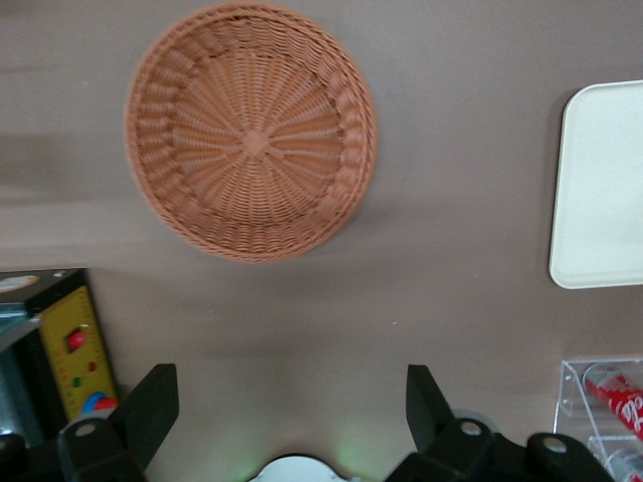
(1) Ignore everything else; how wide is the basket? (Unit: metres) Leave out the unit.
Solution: 0.293
